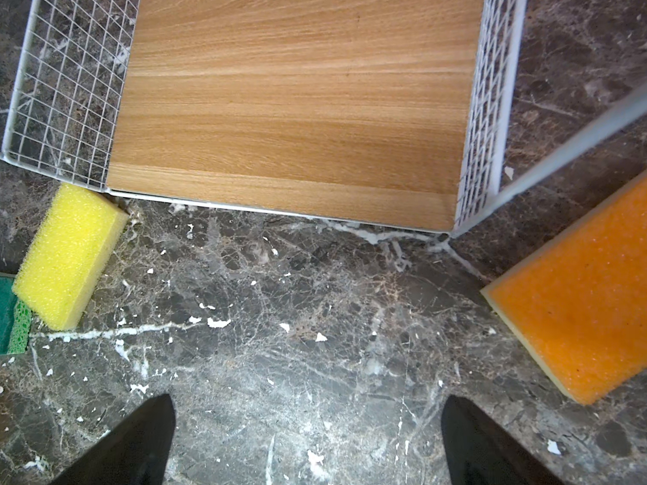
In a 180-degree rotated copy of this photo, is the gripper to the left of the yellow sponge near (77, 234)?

Yes.

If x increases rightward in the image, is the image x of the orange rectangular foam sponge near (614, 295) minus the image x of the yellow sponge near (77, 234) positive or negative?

Positive.

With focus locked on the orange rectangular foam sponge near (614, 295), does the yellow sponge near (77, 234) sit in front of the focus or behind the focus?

Behind the focus.

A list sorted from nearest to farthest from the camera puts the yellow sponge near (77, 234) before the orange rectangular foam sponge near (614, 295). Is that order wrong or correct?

Wrong.

